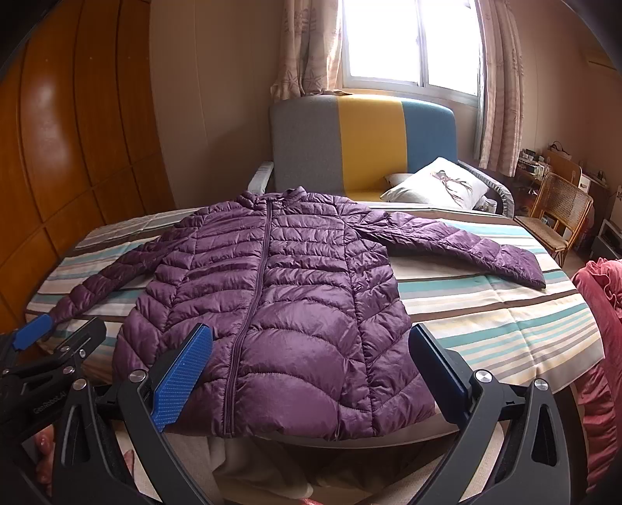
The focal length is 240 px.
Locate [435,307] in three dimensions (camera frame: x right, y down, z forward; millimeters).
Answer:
(192, 76, 335)

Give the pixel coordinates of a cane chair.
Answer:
[559, 210]

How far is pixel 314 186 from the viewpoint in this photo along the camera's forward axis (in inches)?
49.62

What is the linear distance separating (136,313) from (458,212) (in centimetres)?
79.3

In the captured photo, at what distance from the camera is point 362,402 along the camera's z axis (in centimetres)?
20.2

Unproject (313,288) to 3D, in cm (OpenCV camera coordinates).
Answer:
(0.3, 3.9, 32.1)

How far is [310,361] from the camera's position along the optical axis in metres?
0.208

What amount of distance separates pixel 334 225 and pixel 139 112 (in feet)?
5.414

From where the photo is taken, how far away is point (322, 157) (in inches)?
47.19

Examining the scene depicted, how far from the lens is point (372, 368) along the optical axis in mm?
232

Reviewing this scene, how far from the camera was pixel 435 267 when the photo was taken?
416 millimetres

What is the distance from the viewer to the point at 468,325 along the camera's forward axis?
300 mm

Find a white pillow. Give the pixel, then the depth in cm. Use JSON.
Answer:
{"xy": [439, 187], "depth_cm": 86.3}

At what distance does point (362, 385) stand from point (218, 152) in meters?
1.710

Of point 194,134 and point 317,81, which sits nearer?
point 317,81

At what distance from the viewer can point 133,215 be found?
4.038ft

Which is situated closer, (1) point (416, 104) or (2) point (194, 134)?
(1) point (416, 104)

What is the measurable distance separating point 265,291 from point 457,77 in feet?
6.290

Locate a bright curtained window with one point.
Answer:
(407,43)

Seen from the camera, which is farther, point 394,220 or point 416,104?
point 416,104
